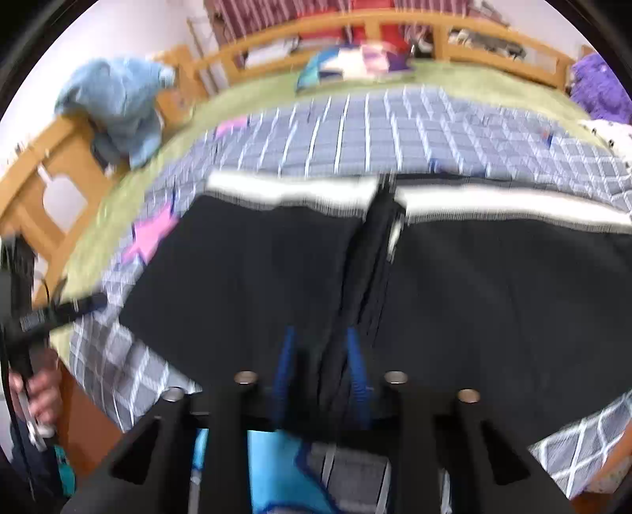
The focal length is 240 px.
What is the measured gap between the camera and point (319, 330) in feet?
0.561

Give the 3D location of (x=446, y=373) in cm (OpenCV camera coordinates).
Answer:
(8.5, 7.0, 13.8)

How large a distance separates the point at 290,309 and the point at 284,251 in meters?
0.058

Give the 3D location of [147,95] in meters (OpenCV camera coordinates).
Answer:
(-0.551, -0.552, 0.475)

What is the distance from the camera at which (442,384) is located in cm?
13.5

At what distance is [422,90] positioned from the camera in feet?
1.303

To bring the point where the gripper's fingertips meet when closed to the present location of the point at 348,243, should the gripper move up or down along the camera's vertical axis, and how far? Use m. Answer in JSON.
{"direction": "up", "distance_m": 0.058}

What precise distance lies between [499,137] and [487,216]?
0.778 feet

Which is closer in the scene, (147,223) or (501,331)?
(501,331)

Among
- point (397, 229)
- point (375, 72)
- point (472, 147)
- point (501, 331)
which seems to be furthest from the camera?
point (375, 72)

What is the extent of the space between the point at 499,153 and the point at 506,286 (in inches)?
10.08

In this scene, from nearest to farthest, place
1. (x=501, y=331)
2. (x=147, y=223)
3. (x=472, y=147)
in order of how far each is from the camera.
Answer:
(x=501, y=331) < (x=472, y=147) < (x=147, y=223)

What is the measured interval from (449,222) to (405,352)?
12.6cm

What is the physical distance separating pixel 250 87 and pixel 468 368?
111.9cm

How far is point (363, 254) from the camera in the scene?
20.0cm

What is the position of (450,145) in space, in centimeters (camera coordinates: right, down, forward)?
(19.2, -18.1, 28.8)

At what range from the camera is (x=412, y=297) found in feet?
0.568

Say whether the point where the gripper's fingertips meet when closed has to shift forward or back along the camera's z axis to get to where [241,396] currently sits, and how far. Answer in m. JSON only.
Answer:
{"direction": "back", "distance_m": 0.062}

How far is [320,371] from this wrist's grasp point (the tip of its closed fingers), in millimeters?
43

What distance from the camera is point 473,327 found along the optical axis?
144mm

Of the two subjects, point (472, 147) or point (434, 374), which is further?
point (472, 147)

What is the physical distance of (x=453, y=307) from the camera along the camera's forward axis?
156 mm

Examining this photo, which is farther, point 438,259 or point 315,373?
point 438,259

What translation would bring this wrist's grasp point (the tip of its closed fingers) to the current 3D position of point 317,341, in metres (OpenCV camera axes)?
(-0.003, 0.014, 0.037)

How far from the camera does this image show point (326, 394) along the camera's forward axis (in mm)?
147

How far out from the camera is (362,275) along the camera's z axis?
19.0cm

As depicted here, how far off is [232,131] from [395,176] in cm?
45.7
